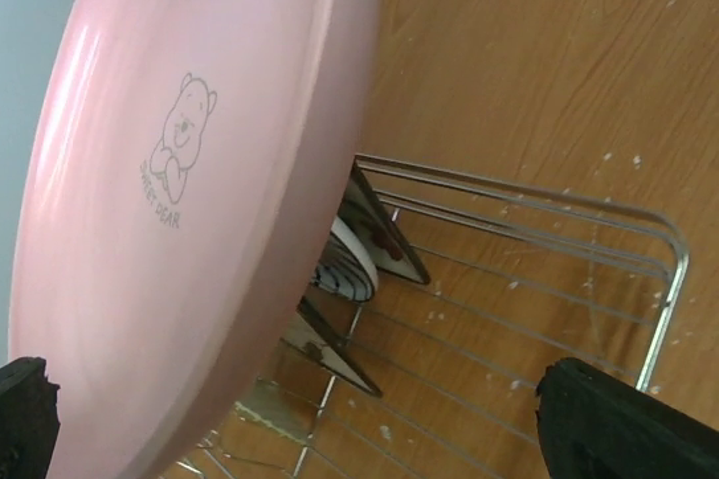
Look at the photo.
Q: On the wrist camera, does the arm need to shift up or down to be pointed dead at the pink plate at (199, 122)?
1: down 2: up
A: 2: up
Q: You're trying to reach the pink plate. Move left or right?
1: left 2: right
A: 1: left
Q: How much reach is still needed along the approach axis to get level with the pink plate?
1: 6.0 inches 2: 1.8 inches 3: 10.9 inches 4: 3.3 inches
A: 4: 3.3 inches
